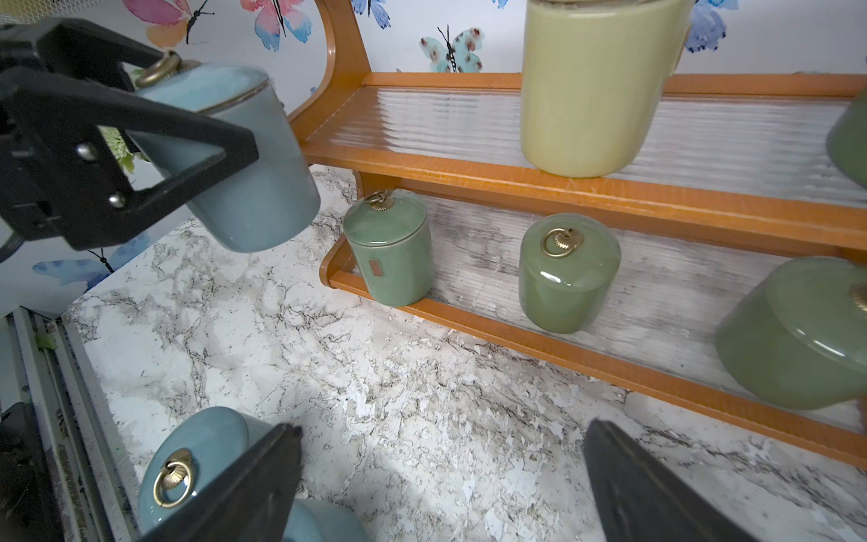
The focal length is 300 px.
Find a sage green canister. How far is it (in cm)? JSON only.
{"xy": [570, 249], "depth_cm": 22.6}
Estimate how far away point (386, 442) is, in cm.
26.8
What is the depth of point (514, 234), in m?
0.374
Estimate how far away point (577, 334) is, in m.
0.291
